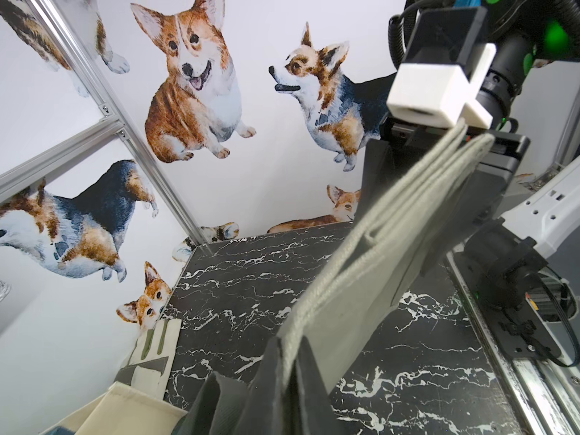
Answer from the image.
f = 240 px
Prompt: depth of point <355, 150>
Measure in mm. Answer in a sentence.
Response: Along the camera's viewing axis, point <355, 150> is 644 mm out.

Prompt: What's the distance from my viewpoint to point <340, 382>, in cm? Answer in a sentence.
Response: From the lens, point <340, 382> is about 42.3 cm away.

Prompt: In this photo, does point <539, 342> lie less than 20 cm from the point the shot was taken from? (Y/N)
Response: N.

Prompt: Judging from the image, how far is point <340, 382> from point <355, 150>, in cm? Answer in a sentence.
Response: A string stretched from point <340, 382> to point <355, 150> would measure 49.3 cm.

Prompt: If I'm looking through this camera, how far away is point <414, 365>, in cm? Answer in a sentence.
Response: The range from the camera to point <414, 365> is 41.1 cm.

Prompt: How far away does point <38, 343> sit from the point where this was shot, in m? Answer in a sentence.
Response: The estimated depth of point <38, 343> from the camera is 0.437 m.

